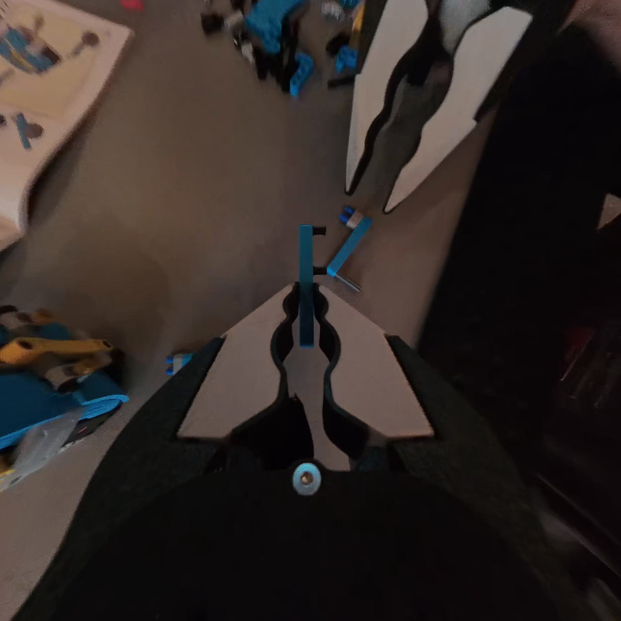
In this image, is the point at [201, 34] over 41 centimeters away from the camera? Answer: No.
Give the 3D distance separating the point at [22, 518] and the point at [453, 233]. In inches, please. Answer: 14.2 inches.
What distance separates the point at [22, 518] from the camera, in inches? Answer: 6.4 inches.
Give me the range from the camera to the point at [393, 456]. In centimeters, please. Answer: 6.1 centimeters.
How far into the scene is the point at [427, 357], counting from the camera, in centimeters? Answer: 18.6 centimeters.
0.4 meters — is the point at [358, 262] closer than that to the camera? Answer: Yes.
